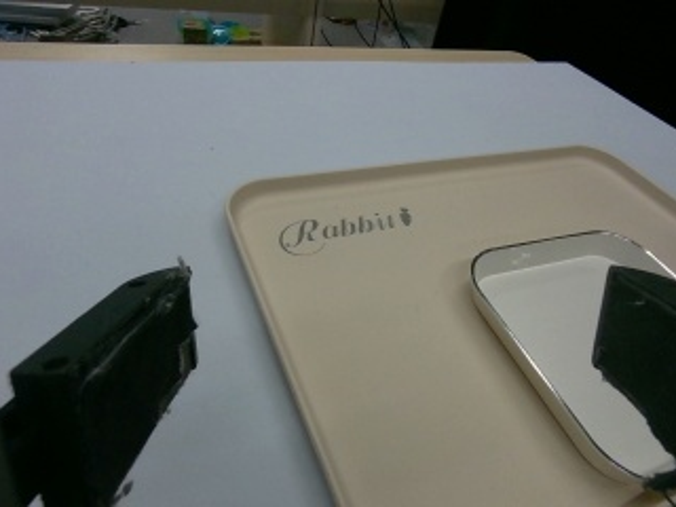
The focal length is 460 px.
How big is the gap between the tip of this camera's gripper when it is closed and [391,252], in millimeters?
193

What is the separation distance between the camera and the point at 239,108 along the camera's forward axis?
41.4 centimetres

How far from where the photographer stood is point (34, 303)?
23.8 centimetres

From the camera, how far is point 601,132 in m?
0.518

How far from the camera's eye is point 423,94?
50.7 cm

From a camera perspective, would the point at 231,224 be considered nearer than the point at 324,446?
No

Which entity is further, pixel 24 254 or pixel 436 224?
pixel 436 224

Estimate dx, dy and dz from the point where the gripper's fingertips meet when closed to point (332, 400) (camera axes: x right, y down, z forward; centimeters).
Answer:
(-1.7, 6.3, 10.9)

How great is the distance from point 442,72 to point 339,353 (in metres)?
0.445

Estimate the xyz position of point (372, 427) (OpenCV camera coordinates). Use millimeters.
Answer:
(17, 82, 215)

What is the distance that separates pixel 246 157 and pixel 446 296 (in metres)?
0.189

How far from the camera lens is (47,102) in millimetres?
371

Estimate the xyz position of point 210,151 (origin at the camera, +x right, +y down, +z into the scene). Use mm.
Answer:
(-98, -79, 360)

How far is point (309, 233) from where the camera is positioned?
0.305m

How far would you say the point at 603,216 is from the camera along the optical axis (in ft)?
1.247

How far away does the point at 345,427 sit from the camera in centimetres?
21.3

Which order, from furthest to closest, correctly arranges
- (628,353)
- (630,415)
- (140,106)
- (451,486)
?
(140,106) → (630,415) → (451,486) → (628,353)

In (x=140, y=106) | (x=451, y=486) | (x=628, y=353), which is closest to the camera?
(x=628, y=353)

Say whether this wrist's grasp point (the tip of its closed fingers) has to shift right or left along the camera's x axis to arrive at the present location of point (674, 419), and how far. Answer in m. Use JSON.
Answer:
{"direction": "right", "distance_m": 0.041}

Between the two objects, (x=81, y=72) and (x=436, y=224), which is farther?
(x=81, y=72)

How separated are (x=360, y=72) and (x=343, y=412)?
16.22 inches

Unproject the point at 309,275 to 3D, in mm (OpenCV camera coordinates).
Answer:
(-17, 13, 279)

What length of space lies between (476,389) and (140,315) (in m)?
0.202

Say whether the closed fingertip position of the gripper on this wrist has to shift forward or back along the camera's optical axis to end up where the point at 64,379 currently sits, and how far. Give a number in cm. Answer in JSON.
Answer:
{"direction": "back", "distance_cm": 5.3}

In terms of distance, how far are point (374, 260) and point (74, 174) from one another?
0.208m

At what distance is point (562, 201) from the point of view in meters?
0.386

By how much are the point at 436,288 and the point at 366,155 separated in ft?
0.505
